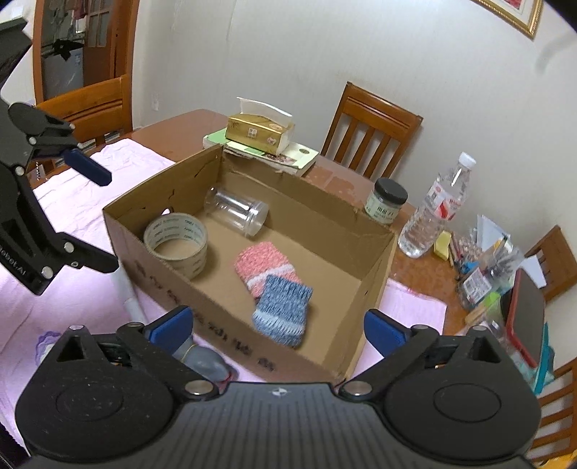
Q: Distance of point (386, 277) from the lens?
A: approximately 26.5 centimetres
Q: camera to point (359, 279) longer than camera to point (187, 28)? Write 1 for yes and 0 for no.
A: 0
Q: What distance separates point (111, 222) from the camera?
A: approximately 24.0 centimetres
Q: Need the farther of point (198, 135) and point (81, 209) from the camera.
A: point (198, 135)
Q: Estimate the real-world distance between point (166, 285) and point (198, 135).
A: approximately 49.5 centimetres
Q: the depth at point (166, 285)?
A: approximately 24.6 centimetres
